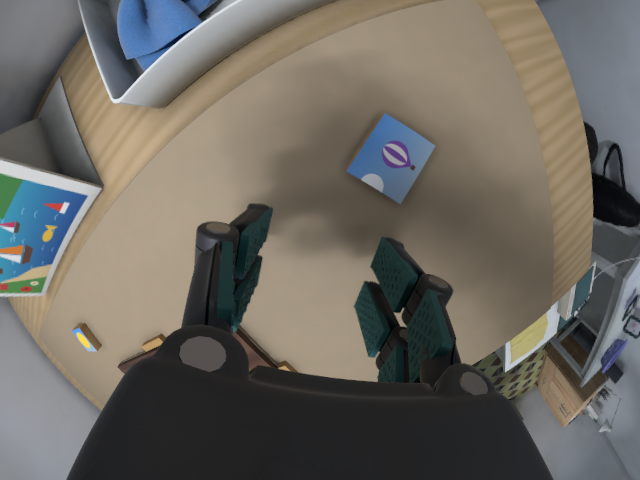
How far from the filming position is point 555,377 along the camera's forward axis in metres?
1.342

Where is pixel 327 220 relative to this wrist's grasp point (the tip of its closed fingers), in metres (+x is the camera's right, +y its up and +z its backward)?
(0.007, 0.033, -0.065)

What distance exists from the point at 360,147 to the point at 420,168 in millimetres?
46

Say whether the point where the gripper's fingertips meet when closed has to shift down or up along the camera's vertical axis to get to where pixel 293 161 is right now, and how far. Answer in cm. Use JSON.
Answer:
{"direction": "up", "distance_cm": 7.7}

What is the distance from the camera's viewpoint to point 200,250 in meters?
0.078

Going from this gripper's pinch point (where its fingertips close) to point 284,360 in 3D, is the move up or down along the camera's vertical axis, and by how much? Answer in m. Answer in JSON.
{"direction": "down", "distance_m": 0.118}

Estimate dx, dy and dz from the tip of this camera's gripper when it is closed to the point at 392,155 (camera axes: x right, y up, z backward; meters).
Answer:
(0.052, 0.077, -0.031)

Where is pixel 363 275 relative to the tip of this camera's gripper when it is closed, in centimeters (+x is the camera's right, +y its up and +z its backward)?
(4.0, -1.3, -8.4)

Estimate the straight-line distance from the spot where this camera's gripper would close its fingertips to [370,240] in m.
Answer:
0.086

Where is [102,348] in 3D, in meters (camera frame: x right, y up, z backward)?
(-0.360, -0.180, -0.262)

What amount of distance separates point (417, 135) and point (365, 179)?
5.1 cm

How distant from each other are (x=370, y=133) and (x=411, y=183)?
0.047 meters

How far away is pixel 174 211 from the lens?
18.7 cm

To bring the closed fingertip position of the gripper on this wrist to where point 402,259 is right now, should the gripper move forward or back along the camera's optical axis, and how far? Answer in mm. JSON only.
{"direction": "back", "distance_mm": 18}

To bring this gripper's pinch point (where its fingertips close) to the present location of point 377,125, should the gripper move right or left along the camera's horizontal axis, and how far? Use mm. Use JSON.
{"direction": "right", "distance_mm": 41}

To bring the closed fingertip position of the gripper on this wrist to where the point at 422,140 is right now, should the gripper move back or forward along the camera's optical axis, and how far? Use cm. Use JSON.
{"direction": "forward", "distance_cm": 2.7}

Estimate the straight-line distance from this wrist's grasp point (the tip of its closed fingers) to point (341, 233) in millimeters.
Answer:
75

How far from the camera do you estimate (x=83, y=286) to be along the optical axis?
0.714ft

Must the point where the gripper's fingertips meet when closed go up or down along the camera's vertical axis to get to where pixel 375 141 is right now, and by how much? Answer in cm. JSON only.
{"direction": "up", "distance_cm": 8.6}

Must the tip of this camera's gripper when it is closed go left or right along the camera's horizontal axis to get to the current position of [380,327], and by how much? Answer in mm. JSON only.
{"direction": "right", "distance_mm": 30}
